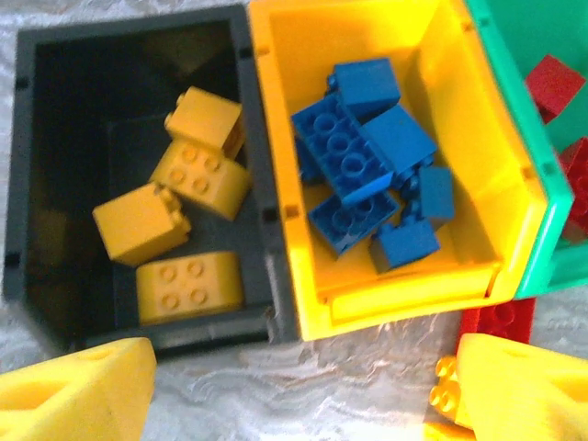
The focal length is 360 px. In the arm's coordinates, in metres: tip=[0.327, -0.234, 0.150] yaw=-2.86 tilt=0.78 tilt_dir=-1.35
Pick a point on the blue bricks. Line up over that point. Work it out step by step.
Blue bricks: at (344, 152)
Spot straight below the gripper: (292, 350)
Gap right in the picture ≈ 0.029 m
Gap up in the picture ≈ 0.107 m
Picture right, in the arm's axes = (cos(yaw), sin(yaw)) = (cos(-2.86), sin(-2.86)) = (-0.961, -0.278)
Picture up, in the arm's axes = (-sin(yaw), cos(yaw)) = (0.278, -0.961)
Move = gap right × picture right + gap up × picture up = 0.029 × (-0.961, -0.278) + 0.107 × (0.278, -0.961) = (0.002, -0.111) m
Target = tip + move = (0.327, -0.234) + (0.002, -0.111) = (0.329, -0.345) m
Length of the move = √(0.002² + (-0.111)²) = 0.111 m
Lined up already (within 0.02 m)? 0.111 ≥ 0.02, so no
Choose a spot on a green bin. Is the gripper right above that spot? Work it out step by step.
Green bin: at (528, 119)
Spot straight below the gripper: (292, 350)
Gap right in the picture ≈ 0.114 m
Gap up in the picture ≈ 0.107 m
Picture right, in the arm's axes = (cos(yaw), sin(yaw)) = (cos(-2.86), sin(-2.86)) = (-0.961, -0.278)
Picture up, in the arm's axes = (-sin(yaw), cos(yaw)) = (0.278, -0.961)
Move = gap right × picture right + gap up × picture up = 0.114 × (-0.961, -0.278) + 0.107 × (0.278, -0.961) = (-0.080, -0.135) m
Target = tip + move = (0.327, -0.234) + (-0.080, -0.135) = (0.247, -0.369) m
Length of the move = √((-0.080)² + (-0.135)²) = 0.157 m
Lined up (within 0.02 m)? 0.157 ≥ 0.02, so no
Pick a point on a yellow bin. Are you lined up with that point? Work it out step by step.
Yellow bin: at (478, 156)
Spot straight below the gripper: (292, 350)
Gap right in the picture ≈ 0.100 m
Gap up in the picture ≈ 0.099 m
Picture right, in the arm's axes = (cos(yaw), sin(yaw)) = (cos(-2.86), sin(-2.86)) = (-0.961, -0.278)
Picture up, in the arm's axes = (-sin(yaw), cos(yaw)) = (0.278, -0.961)
Move = gap right × picture right + gap up × picture up = 0.100 × (-0.961, -0.278) + 0.099 × (0.278, -0.961) = (-0.069, -0.123) m
Target = tip + move = (0.327, -0.234) + (-0.069, -0.123) = (0.258, -0.357) m
Length of the move = √((-0.069)² + (-0.123)²) = 0.141 m
Lined up (within 0.02 m)? 0.141 ≥ 0.02, so no
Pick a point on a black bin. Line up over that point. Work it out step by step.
Black bin: at (20, 165)
Spot straight below the gripper: (292, 350)
Gap right in the picture ≈ -0.127 m
Gap up in the picture ≈ 0.082 m
Picture right, in the arm's axes = (cos(yaw), sin(yaw)) = (cos(-2.86), sin(-2.86)) = (-0.961, -0.278)
Picture up, in the arm's axes = (-sin(yaw), cos(yaw)) = (0.278, -0.961)
Move = gap right × picture right + gap up × picture up = -0.127 × (-0.961, -0.278) + 0.082 × (0.278, -0.961) = (0.145, -0.043) m
Target = tip + move = (0.327, -0.234) + (0.145, -0.043) = (0.472, -0.277) m
Length of the move = √(0.145² + (-0.043)²) = 0.151 m
Lined up already (within 0.02 m)? 0.151 ≥ 0.02, so no
